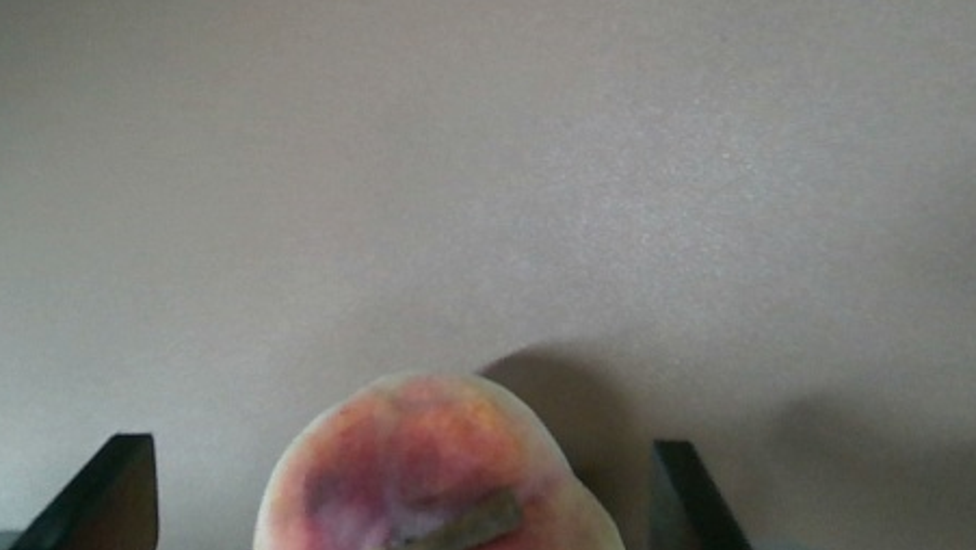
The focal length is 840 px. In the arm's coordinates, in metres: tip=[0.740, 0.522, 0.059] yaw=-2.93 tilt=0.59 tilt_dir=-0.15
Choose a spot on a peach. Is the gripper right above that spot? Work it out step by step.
Peach: at (442, 533)
Where the gripper would land: (411, 457)
Offset right in the picture ≈ 0.013 m
Offset up in the picture ≈ -0.010 m
Picture right, in the arm's axes = (cos(yaw), sin(yaw)) = (cos(-2.93), sin(-2.93)) = (-0.978, -0.210)
Picture up, in the arm's axes = (-sin(yaw), cos(yaw)) = (0.210, -0.978)
Move = offset right × picture right + offset up × picture up = 0.013 × (-0.978, -0.210) + (-0.010) × (0.210, -0.978) = (-0.015, 0.007) m
Goal = tip + move = (0.740, 0.522) + (-0.015, 0.007) = (0.725, 0.529) m
Length of the move = √((-0.015)² + 0.007²) = 0.017 m
Lined up (within 0.02 m)? 0.017 < 0.02, so yes
